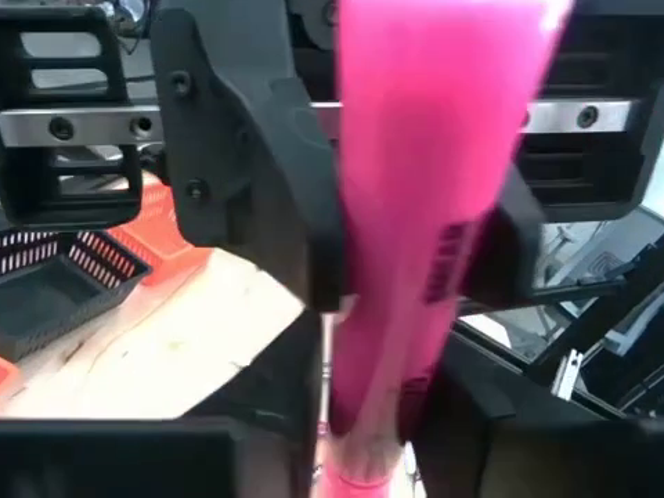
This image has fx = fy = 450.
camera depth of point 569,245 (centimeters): 254.1
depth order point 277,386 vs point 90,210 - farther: point 90,210
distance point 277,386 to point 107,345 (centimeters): 40.6
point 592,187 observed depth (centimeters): 14.2
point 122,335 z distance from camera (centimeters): 42.9
